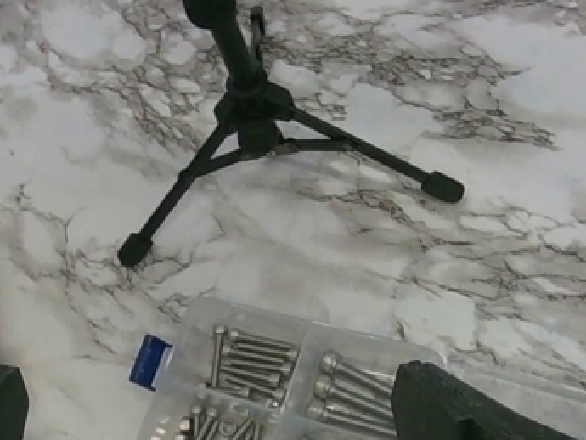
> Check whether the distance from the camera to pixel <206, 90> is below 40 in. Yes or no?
Yes.
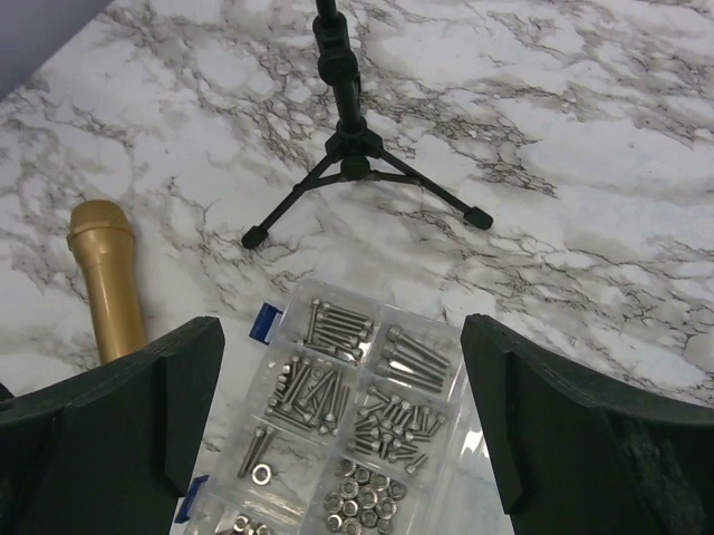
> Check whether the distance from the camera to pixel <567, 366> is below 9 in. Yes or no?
Yes.
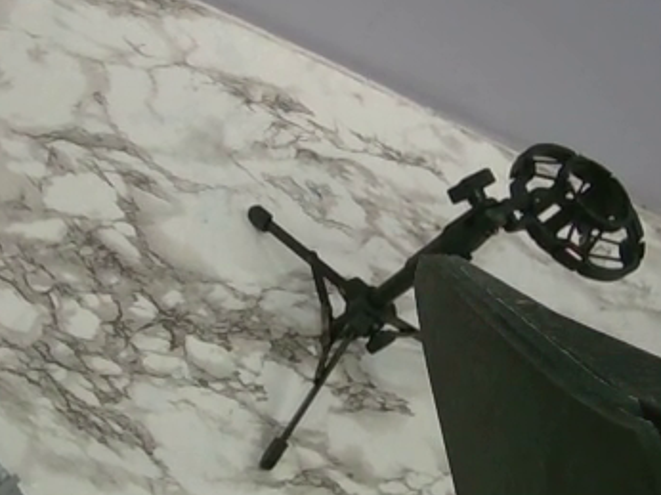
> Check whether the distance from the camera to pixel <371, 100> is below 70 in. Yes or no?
Yes.
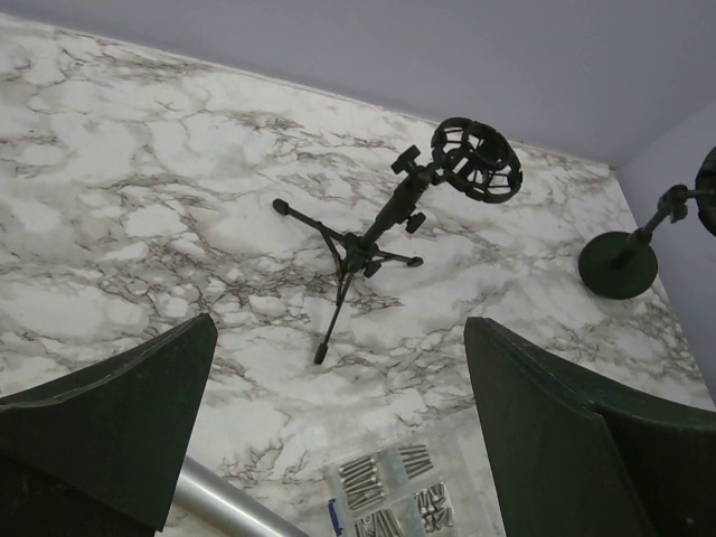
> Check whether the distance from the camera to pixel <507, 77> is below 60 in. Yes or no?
Yes.
